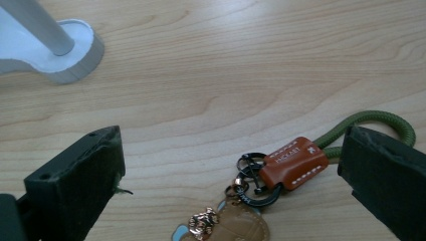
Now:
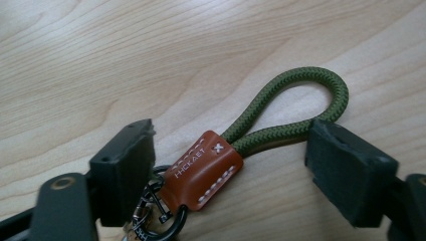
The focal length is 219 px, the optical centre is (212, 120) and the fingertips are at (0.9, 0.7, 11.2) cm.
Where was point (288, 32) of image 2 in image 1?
[359, 75]
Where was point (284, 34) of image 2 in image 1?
[356, 75]
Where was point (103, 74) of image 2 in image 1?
[206, 74]
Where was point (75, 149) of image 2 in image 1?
[178, 127]
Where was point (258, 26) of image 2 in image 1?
[336, 65]
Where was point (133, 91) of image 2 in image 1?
[231, 93]
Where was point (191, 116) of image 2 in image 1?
[278, 121]
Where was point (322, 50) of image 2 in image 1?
[384, 93]
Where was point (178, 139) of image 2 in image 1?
[267, 135]
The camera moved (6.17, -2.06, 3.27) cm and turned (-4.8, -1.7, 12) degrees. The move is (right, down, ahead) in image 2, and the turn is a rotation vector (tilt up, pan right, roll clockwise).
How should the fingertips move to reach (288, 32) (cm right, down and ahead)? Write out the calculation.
Match in image 1: (359, 75)
Lens distortion: small
Without the rotation = (359, 75) rotated by (4.8, 1.7, -12) degrees = (358, 22)
Disparity in x = 358 − 288 = 70 px
Pixels from centre = 358 − 212 = 146 px
Depth = (focal length × move right − pixels from centre × move ahead) / disparity = (219 × 6.17 − 146 × 3.27) / 70 = (1351.23 − 477.42) / 70 = 873.81 / 70 = 12.5 cm
Right of the camera = (x − centre x) × depth / focal length = (288 − 212) × 12.5 / 219 = 4.3 cm
Down from the camera = (y − centre y) × depth / focal length = (32 − 120) × 12.5 / 219 = -5.0 cm
Offset = (right, down, depth) − fingertips = (4.3, -5.0, 12.5) − (0.9, 0.7, 11.2) = (3.4, -5.7, 1.3) cm
Between the fingers? no
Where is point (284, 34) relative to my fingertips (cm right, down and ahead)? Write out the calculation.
Match in image 1: (356, 75)
Lens distortion: small
Without the rotation = (356, 75) rotated by (4.8, 1.7, -12) degrees = (354, 23)
Disparity in x = 354 − 284 = 70 px
Pixels from centre = 354 − 212 = 142 px
Depth = (focal length × move right − pixels from centre × move ahead) / disparity = (219 × 6.17 − 142 × 3.27) / 70 = (1351.23 − 464.34) / 70 = 886.89 / 70 = 12.7 cm
Right of the camera = (x − centre x) × depth / focal length = (284 − 212) × 12.7 / 219 = 4.2 cm
Down from the camera = (y − centre y) × depth / focal length = (34 − 120) × 12.7 / 219 = -5.0 cm
Offset = (right, down, depth) − fingertips = (4.2, -5.0, 12.7) − (0.9, 0.7, 11.2) = (3.3, -5.7, 1.5) cm
Between the fingers? no
